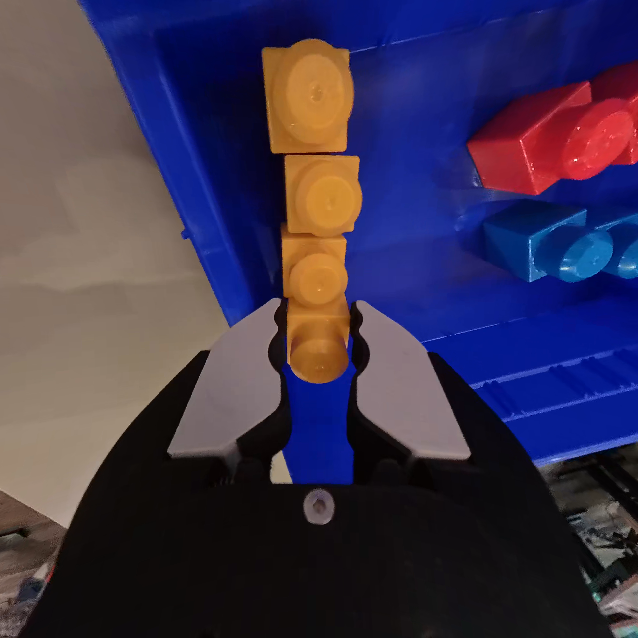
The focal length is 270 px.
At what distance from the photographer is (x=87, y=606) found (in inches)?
1.54

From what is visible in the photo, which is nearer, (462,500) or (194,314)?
(462,500)

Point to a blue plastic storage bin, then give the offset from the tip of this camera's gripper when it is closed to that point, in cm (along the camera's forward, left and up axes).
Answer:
[461,350], offset (6.4, -11.1, -3.2)

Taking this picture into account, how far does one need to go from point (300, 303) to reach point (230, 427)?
0.219 ft

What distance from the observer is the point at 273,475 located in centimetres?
29.7

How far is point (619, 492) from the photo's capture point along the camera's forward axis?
2018mm

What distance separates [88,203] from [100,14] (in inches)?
3.84

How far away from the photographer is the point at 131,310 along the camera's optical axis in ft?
0.579

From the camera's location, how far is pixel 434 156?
152mm

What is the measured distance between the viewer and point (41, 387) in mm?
196

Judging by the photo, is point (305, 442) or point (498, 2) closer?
point (498, 2)

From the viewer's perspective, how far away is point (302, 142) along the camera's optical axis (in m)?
0.094

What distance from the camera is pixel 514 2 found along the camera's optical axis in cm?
11.3

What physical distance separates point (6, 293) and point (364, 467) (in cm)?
23.3

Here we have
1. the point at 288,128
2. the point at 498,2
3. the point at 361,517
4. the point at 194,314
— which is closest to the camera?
the point at 361,517

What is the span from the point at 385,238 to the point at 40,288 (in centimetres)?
21.4

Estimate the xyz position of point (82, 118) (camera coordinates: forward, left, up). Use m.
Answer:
(0.125, 0.110, 0.094)

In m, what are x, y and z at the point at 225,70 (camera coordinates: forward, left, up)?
(0.111, 0.039, 0.103)

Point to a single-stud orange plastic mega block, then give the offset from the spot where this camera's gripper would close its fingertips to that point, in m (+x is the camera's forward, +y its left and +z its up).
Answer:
(316, 345), offset (-0.028, 0.001, -0.019)
